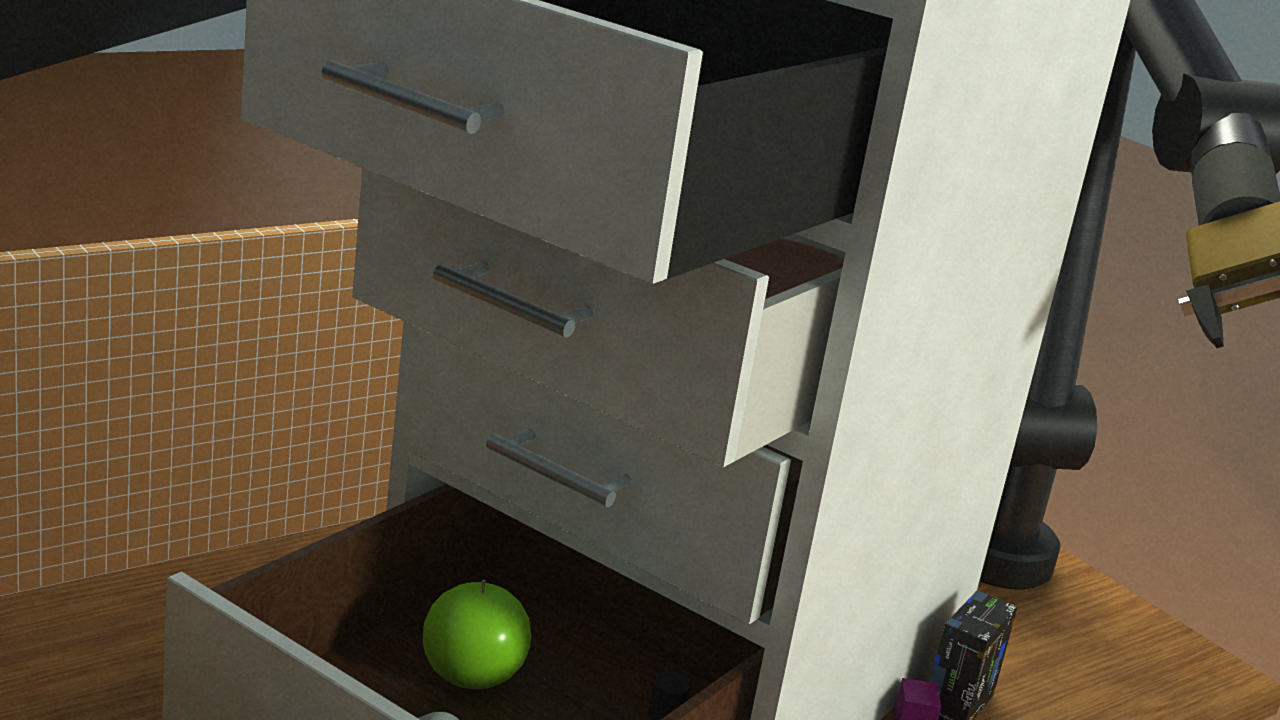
- Report the point-to-point distance between the box at 972,655 and the spot at pixel 790,435. I need it in centimetres. Number only.
= 31.6
- Between the spot at pixel 365,273 and the spot at pixel 983,575, what's the distance? I need it in centimetres. Number only.
= 66.3
- What distance separates the box at 972,655 from the camera? I need it in centimetres. Number only.
= 123.3
- I want to know how far the spot at pixel 389,519 is from the camera. I need it in centimetres. Number only.
= 120.7
- How far is the spot at pixel 887,379 located from the spot at pixel 937,258? I need it in centimetres. Number only.
= 8.2
